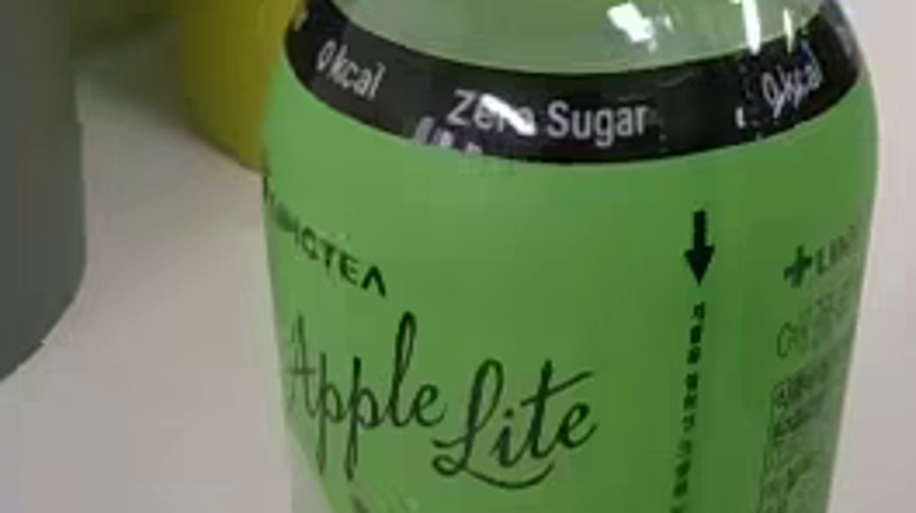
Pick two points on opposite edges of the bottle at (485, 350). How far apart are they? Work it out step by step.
True span ≈ 5.7 cm
Edges: (279, 350), (848, 350)
Apparent span = 848 - 279 = 569 px
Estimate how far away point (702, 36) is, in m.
0.12
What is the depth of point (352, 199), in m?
0.12
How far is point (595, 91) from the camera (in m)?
0.11
